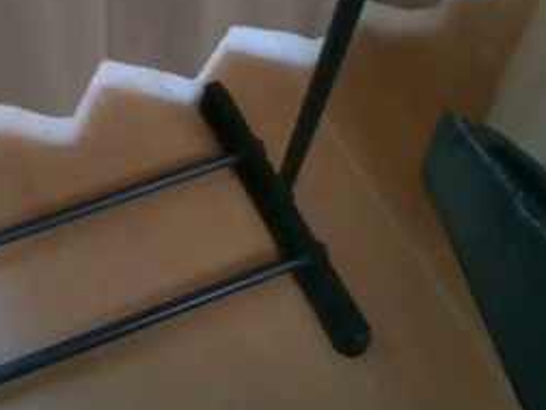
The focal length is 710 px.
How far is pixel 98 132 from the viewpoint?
0.991 m

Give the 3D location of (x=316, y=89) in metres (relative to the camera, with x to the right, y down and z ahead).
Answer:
(0.040, -0.119, 0.744)

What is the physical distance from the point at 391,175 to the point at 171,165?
0.304 metres

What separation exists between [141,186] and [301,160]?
0.228 m

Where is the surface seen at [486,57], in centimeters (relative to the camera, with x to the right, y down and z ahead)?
(32.4, -23.4, 118.8)

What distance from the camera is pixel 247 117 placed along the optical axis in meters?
1.049

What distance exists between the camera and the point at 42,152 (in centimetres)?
95.5

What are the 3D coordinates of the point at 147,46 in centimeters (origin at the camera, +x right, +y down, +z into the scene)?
(-17.7, -22.5, 97.7)

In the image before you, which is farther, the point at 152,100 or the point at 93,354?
the point at 152,100

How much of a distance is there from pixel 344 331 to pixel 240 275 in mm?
139

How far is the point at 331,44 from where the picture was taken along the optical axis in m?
0.692

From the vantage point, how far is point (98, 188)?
941 millimetres

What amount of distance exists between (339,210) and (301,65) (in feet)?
0.852

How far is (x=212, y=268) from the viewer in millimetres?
910

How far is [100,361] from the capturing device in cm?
81.9

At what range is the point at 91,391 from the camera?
79.7 centimetres

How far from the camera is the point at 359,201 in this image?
39.41 inches

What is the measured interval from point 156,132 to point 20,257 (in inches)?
10.68

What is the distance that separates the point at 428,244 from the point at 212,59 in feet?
1.357
